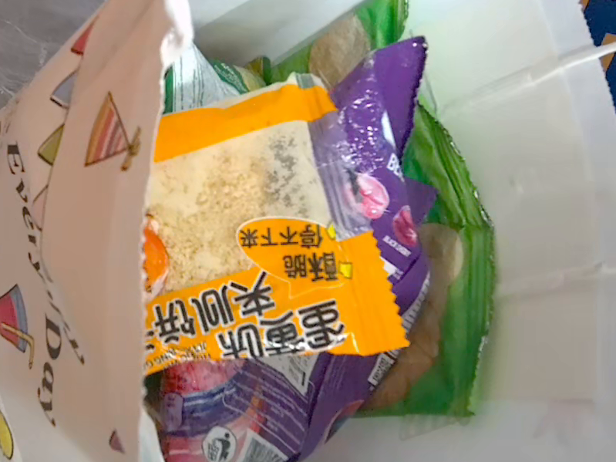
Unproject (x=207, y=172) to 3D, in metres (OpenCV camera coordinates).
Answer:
(-0.030, -0.016, 0.151)

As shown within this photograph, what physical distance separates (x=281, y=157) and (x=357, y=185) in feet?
0.084

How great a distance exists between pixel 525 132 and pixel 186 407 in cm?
16.1

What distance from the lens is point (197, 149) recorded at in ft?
0.494

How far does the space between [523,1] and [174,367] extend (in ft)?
0.597

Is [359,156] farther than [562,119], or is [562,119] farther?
[562,119]

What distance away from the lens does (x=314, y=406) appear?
0.669ft

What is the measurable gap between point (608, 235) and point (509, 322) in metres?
0.042

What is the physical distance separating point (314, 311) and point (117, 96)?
8.4 cm

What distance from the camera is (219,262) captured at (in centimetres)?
15.1

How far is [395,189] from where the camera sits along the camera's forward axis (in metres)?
0.185

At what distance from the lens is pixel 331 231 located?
158 millimetres

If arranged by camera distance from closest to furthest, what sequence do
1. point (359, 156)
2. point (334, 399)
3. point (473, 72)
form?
point (359, 156)
point (334, 399)
point (473, 72)

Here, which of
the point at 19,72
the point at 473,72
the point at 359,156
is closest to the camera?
the point at 359,156

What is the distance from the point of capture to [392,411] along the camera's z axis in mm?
229

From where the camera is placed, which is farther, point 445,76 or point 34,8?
point 34,8

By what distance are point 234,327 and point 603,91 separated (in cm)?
15.3

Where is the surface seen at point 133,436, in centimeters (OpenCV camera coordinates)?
(-2.9, 3.2, 8.4)

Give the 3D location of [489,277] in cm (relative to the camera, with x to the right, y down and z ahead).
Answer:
(6.6, 1.6, 23.4)

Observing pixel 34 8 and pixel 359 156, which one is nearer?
pixel 359 156

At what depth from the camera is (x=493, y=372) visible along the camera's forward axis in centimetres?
21.2

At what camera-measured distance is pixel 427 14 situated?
0.241 meters

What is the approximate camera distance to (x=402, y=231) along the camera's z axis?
0.642 ft
